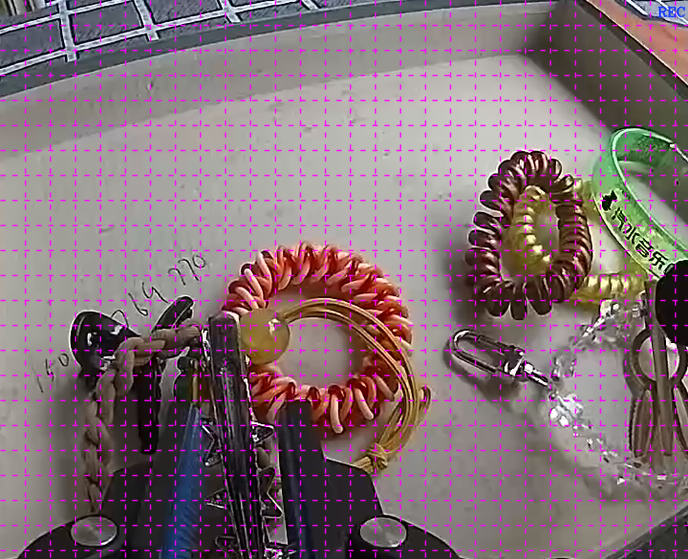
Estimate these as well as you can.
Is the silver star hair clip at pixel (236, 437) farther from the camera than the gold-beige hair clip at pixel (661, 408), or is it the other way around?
gold-beige hair clip
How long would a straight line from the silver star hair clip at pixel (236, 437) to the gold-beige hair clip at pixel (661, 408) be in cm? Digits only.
12.3
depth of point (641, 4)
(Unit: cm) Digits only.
33.3
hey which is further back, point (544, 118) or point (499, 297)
point (544, 118)
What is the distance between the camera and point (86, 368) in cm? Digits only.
13.3
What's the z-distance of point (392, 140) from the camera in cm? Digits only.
22.1
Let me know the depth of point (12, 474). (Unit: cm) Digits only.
13.4
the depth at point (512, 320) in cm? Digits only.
17.3
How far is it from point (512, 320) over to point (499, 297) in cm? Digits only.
1.3
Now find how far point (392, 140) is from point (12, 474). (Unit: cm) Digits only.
17.3
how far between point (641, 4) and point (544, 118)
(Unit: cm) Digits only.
19.0
